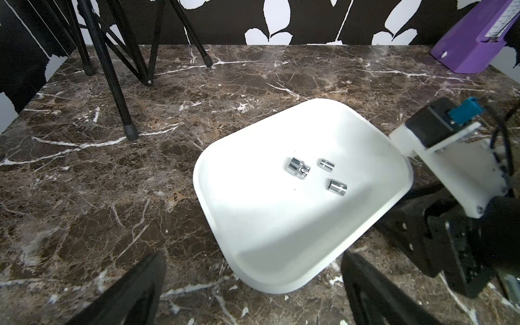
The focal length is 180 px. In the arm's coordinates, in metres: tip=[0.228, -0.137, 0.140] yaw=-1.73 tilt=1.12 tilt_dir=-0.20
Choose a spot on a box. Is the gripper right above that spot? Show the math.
Box: at (281, 231)
Where the gripper would land: (249, 276)
Error right in the picture ≈ 0.041 m
Error up in the picture ≈ 0.051 m
Picture right, in the arm's axes = (cos(yaw), sin(yaw)) = (cos(-1.73), sin(-1.73)) = (-0.159, -0.987)
Picture up, in the arm's axes = (-sin(yaw), cos(yaw)) = (0.987, -0.159)
Move = error right × picture right + error up × picture up = 0.041 × (-0.159, -0.987) + 0.051 × (0.987, -0.159) = (0.044, -0.049) m
Goal = tip + move = (0.228, -0.137) + (0.044, -0.049) = (0.272, -0.186) m
Distance to move = √(0.044² + (-0.049)²) = 0.066 m
Lined up (within 0.02 m)? 0.066 ≥ 0.02, so no
